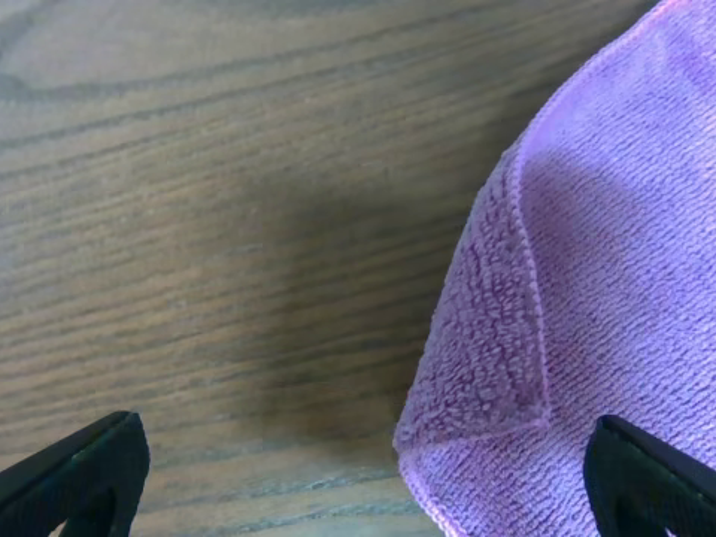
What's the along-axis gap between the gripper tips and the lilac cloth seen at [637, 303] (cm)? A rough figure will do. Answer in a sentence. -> Counting only the direction the gripper points, the lilac cloth seen at [637, 303] is ahead of the jaw tips by 6 cm.
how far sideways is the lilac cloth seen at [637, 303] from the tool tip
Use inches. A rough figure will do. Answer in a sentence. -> To be in line with the lilac cloth seen at [637, 303], the fingertips should slide 3 in right.
